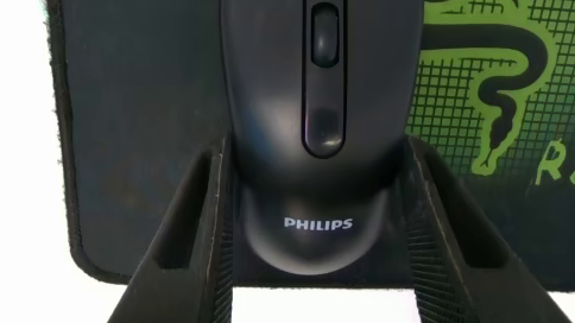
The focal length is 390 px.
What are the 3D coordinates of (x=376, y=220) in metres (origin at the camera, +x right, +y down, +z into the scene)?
(0.028, 0.019, 0.122)

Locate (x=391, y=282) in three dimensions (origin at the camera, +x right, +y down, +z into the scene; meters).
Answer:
(0.045, 0.052, 0.165)

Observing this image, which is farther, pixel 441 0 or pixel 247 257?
pixel 247 257

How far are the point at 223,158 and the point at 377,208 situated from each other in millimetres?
49

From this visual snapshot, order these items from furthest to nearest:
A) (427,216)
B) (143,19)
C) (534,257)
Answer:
1. (534,257)
2. (143,19)
3. (427,216)

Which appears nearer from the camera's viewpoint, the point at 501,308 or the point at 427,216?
the point at 501,308

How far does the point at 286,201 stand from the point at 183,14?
7.1 centimetres

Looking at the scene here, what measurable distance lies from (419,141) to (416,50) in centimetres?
2.6

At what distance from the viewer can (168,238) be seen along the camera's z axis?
0.087 m

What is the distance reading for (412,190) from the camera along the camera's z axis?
0.105 meters

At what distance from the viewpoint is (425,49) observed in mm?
136

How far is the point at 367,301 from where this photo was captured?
0.167 meters

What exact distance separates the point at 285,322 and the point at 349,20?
0.128m

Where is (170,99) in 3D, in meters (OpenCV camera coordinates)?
(-0.041, -0.022, 0.134)

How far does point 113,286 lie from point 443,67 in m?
0.154

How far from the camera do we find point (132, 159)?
0.140 metres

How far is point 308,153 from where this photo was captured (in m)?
0.104

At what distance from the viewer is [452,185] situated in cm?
9.9

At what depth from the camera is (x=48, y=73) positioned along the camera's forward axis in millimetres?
128

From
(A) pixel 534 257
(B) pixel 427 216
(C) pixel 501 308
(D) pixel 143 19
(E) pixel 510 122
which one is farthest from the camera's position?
(A) pixel 534 257

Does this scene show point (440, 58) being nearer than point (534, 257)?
Yes

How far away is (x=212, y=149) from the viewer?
114 millimetres
